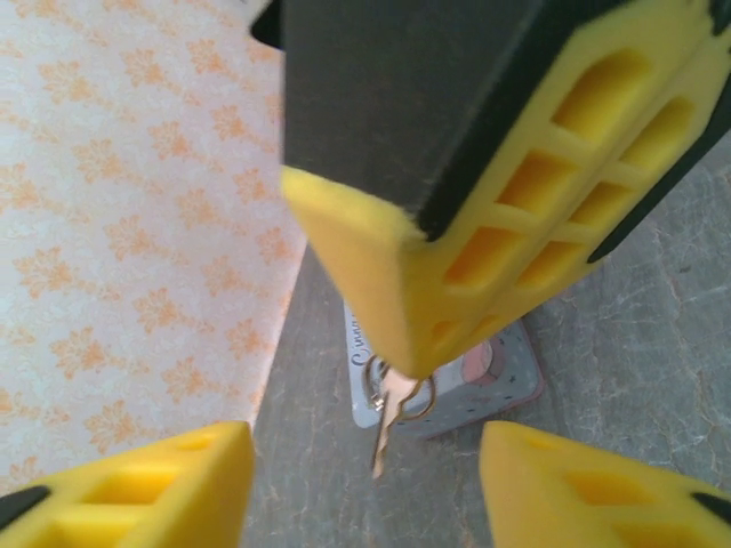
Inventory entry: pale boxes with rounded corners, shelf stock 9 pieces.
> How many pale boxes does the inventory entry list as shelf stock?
The inventory entry lists 9 pieces.
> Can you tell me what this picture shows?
Yellow and black gripper parts are above a grey surface with a small pale box with rounded corners, a shiny copper-coloured metal item in front of it, and a white sheet with orange flowers to the left.
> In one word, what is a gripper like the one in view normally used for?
Grasping
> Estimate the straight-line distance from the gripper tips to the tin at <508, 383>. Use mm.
Approx. 233 mm.
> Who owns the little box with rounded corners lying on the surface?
Can't tell from the photo.
